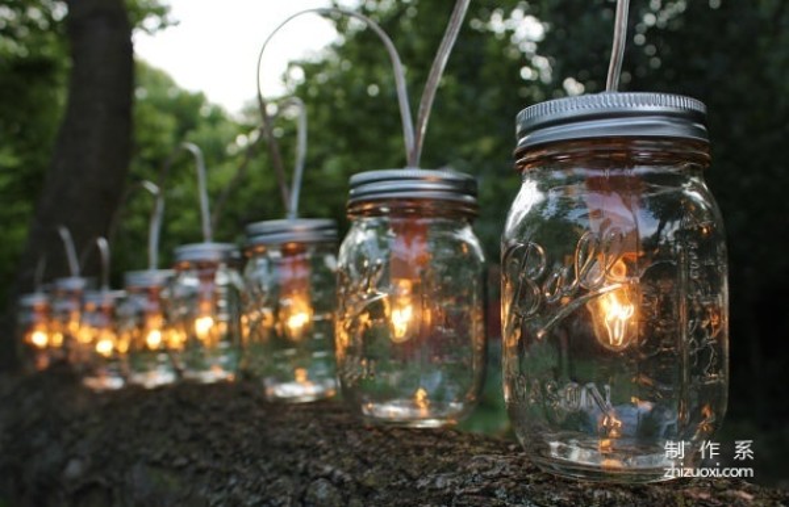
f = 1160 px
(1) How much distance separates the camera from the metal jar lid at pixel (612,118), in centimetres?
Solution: 40.5 centimeters
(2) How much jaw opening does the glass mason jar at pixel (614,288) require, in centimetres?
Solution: 7.9 centimeters
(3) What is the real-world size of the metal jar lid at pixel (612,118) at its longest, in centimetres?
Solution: 6.6 centimeters
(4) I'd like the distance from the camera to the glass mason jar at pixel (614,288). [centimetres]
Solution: 40.7 centimeters
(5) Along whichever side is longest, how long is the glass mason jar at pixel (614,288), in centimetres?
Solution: 13.8 centimeters
